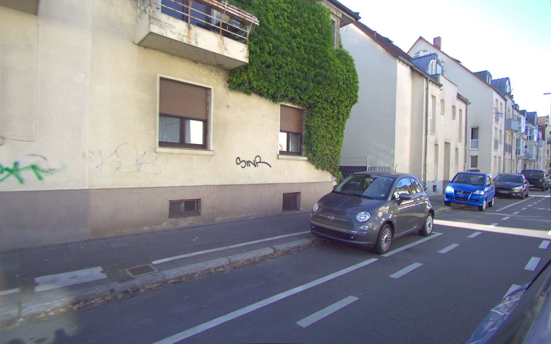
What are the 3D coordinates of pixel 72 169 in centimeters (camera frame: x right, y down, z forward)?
(-371, 2, 530)

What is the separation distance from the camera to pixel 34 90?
4895mm

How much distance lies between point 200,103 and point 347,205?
4.28 meters

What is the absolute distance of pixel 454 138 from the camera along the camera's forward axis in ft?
62.6

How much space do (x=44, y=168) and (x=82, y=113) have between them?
115 centimetres

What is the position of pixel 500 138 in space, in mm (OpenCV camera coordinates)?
(22505, -2877, 28095)

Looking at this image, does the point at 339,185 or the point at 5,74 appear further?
the point at 339,185

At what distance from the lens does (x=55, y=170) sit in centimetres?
514

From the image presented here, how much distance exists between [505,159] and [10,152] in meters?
38.7

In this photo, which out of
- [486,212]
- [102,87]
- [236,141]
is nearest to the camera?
[102,87]

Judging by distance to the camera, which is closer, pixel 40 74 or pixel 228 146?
pixel 40 74

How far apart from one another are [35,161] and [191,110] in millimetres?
3201

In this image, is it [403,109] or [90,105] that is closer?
[90,105]

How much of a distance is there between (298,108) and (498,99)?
27.9 metres

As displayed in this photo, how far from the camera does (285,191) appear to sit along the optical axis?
8.98 m

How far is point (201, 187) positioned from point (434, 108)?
15712 millimetres

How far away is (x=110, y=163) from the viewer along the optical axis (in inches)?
225

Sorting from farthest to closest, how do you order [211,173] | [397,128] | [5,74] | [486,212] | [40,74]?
[397,128], [486,212], [211,173], [40,74], [5,74]

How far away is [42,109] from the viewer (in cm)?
499

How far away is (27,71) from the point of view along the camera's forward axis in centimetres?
484

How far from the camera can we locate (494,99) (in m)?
26.8

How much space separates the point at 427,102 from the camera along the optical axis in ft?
52.0

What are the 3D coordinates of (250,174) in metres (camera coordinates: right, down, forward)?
(-0.59, 0.16, 8.06)
